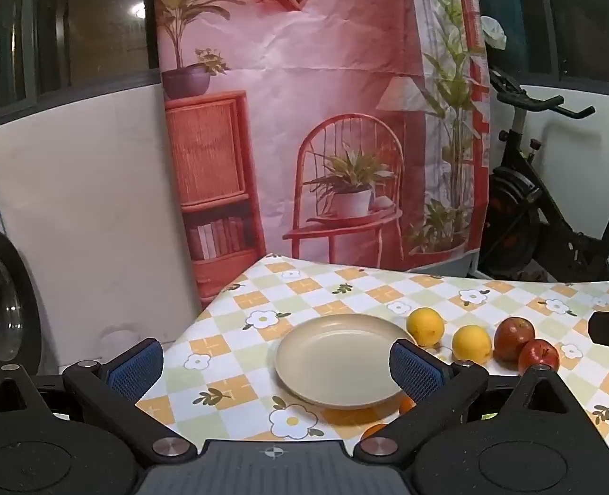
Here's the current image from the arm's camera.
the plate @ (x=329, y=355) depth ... 48.5 cm.
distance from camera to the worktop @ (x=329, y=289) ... 68.1 cm.
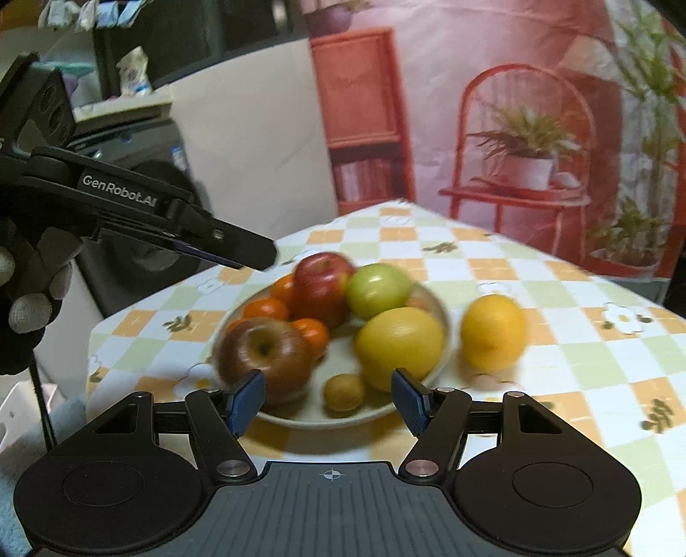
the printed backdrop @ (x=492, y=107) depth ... 59.9 cm.
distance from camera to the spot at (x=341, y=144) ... 73.7 cm.
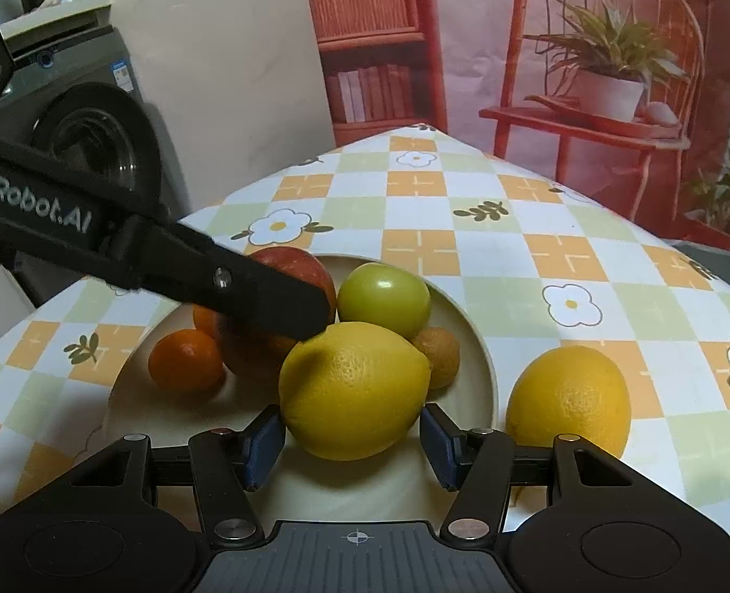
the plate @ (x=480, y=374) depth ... 17.4 cm.
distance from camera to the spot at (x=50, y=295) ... 73.3 cm.
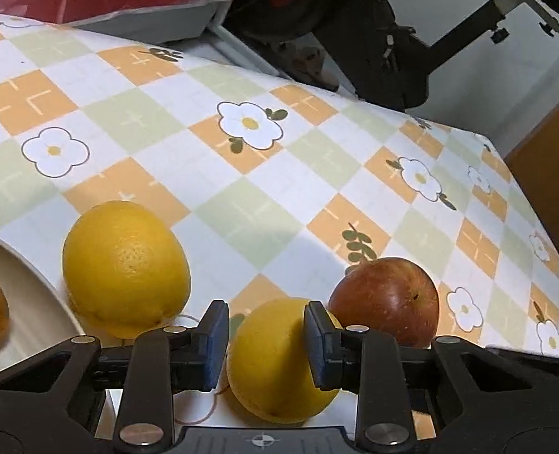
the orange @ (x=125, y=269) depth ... 15.5 cm.
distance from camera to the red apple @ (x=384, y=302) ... 20.5 cm.
